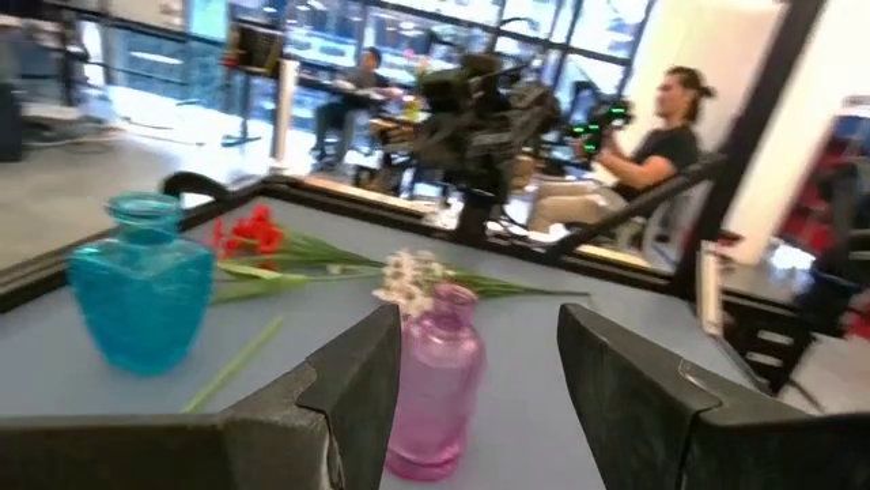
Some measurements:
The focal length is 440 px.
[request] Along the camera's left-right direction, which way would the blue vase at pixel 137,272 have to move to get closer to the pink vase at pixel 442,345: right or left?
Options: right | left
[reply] right
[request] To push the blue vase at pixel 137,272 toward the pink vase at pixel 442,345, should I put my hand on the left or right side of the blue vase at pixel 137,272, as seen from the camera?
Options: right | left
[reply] left
